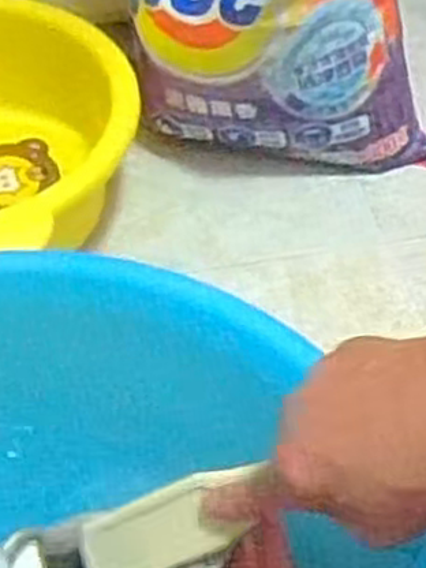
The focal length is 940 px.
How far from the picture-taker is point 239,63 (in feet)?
2.221

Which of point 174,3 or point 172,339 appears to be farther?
point 174,3

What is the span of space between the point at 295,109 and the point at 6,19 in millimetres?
243

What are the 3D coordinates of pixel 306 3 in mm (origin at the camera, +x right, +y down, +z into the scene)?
(63, -190, 644)

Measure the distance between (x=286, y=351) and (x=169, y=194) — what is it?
0.298 m

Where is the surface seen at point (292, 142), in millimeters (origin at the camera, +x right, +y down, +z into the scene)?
(63, -113, 757)

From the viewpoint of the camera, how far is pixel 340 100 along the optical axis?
71.9 centimetres

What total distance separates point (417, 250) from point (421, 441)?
424 mm

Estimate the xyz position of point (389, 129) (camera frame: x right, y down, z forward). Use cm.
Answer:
(14.2, -12.5, 76.7)

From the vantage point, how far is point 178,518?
17.94 inches

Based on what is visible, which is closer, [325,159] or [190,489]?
[190,489]

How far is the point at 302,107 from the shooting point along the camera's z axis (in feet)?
2.352

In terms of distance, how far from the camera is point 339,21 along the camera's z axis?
67.5 cm

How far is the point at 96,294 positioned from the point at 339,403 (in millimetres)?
200

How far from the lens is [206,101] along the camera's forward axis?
727mm

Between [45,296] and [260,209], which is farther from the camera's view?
[260,209]

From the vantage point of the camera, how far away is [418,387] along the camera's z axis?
0.347m

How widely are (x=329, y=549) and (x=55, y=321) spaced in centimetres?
20.1

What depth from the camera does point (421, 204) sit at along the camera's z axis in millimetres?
781

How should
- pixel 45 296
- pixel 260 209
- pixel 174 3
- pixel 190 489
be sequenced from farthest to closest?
pixel 260 209 → pixel 174 3 → pixel 45 296 → pixel 190 489

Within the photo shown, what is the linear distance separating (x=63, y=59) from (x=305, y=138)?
0.697 ft

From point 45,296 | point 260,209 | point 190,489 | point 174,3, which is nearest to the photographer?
point 190,489

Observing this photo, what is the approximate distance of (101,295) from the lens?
524 mm
